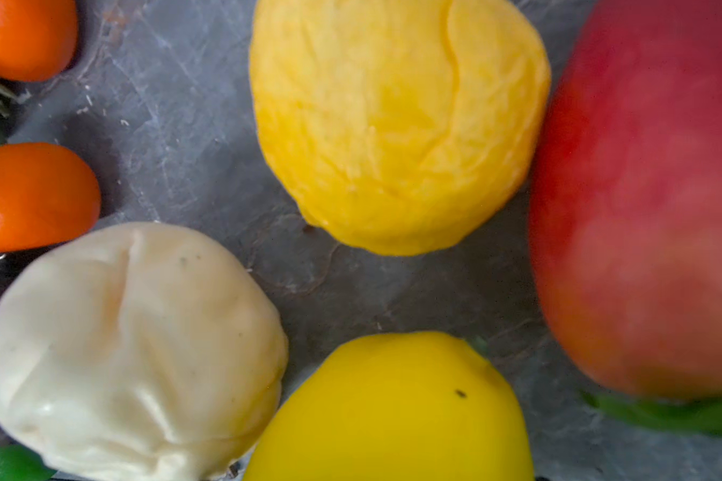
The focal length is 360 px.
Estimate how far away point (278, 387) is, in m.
0.110
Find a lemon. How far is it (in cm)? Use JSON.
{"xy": [402, 70], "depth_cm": 4.8}
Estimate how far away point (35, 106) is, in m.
0.142
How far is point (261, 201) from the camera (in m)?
0.119
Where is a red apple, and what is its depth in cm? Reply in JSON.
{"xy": [714, 204], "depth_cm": 4.2}
